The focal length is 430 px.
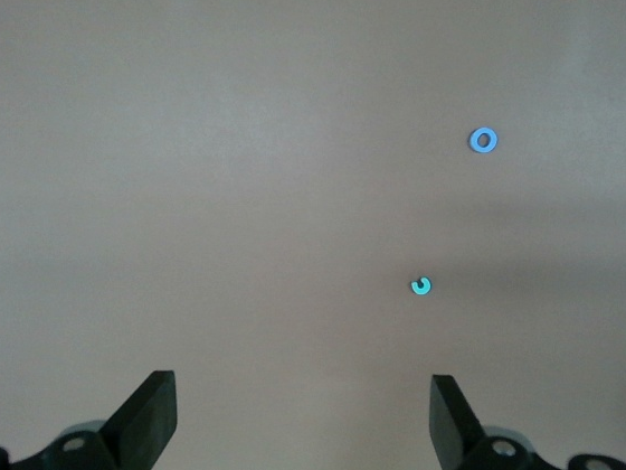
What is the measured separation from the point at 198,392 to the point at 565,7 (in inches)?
29.38

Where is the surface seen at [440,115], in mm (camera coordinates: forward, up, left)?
(572, 160, -172)

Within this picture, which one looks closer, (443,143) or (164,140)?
(443,143)

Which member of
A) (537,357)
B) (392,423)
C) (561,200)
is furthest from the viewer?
(392,423)

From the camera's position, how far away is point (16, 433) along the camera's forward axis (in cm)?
73.4

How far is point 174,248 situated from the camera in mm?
648

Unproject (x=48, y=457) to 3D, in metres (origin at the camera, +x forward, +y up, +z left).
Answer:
(0.107, -0.053, 0.064)

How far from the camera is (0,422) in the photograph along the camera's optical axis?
734mm

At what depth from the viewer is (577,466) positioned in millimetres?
96

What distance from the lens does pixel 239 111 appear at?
60.3 centimetres

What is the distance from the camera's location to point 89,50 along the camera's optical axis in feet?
2.019

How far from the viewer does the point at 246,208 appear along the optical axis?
0.625m

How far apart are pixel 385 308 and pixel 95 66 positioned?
535 mm

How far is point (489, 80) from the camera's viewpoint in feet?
1.827

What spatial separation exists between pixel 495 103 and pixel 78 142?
58.9 cm

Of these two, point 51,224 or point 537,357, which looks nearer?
point 537,357

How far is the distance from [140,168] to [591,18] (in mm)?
639

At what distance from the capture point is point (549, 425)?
622 millimetres

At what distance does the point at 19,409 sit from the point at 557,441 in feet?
2.782

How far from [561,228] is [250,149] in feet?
1.451

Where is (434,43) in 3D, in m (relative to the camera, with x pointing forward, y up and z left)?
(0.558, 0.252, -0.159)

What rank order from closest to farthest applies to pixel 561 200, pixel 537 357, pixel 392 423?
pixel 561 200
pixel 537 357
pixel 392 423
